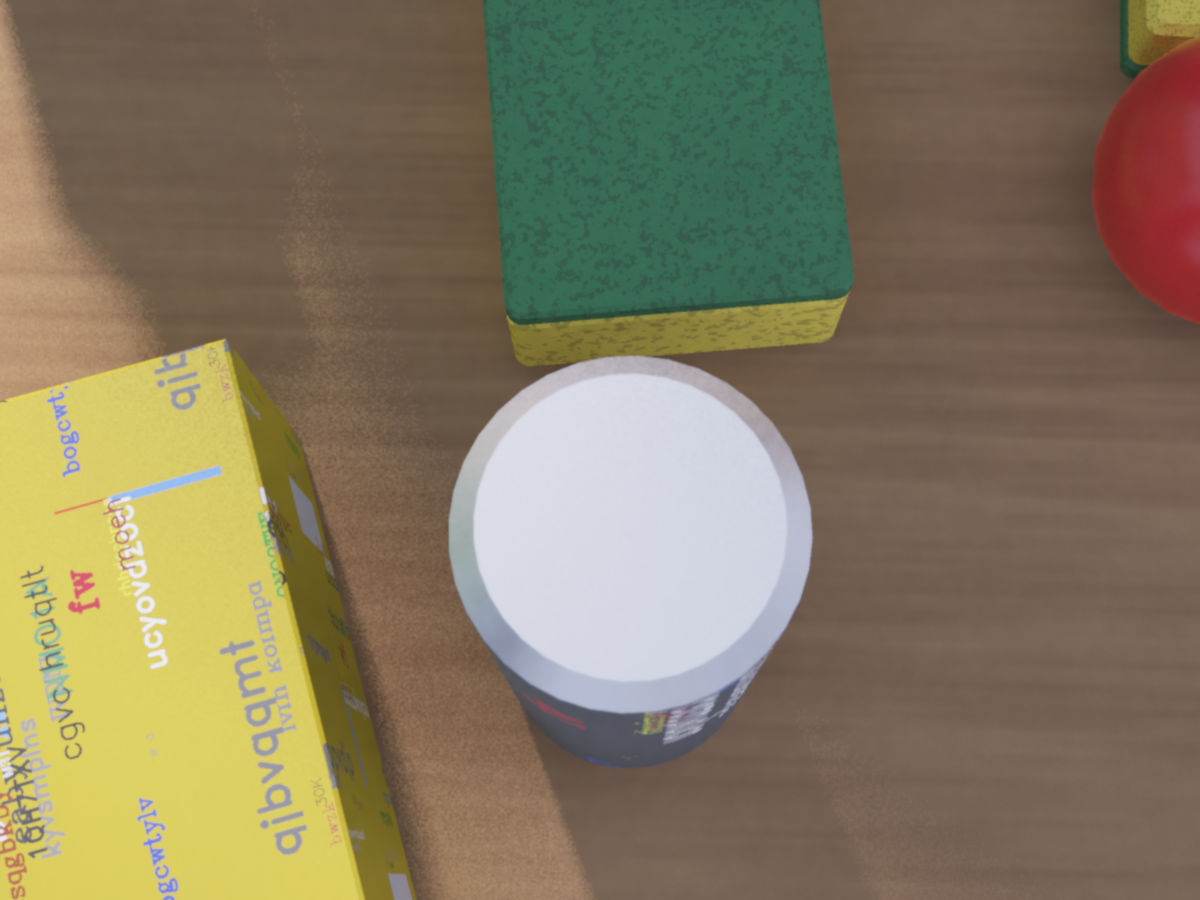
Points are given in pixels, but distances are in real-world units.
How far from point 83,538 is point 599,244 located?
0.12m

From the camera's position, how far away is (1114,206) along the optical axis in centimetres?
36.1

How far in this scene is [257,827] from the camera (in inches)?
11.60

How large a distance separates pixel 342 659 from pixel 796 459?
0.362ft

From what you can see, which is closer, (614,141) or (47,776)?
(47,776)

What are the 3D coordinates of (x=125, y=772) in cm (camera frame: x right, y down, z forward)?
(-8.2, 5.6, 29.7)

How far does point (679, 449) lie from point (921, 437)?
0.15m

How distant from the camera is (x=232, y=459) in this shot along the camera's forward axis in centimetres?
31.1

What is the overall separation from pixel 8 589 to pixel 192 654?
36 mm

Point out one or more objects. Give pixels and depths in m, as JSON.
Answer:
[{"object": "can", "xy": [630, 553], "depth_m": 0.245}]

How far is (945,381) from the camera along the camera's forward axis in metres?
0.39

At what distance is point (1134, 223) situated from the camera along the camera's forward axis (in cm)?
35.7

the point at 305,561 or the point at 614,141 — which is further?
the point at 614,141

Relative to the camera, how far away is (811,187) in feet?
1.19

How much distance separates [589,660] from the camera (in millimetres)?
241

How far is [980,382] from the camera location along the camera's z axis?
0.39m

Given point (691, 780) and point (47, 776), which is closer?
point (47, 776)

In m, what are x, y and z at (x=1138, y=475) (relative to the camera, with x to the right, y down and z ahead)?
(0.120, 0.006, 0.384)
